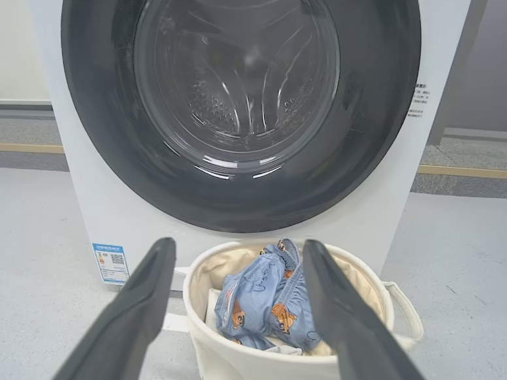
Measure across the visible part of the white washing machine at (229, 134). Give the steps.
Physical span: about 59.5 cm
Edge pixels: (61, 134), (428, 134)
Span in the image = 428 - 61 = 367 px
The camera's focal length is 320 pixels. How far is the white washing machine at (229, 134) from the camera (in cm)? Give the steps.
Depth = focal length * physical span / span in the image = 320 * 59.5 / 367 = 51.9 cm
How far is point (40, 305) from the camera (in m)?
0.742
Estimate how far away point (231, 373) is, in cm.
45.4
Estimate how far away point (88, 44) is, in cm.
43.6
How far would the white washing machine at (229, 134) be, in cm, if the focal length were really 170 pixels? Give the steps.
Depth = focal length * physical span / span in the image = 170 * 59.5 / 367 = 27.6 cm
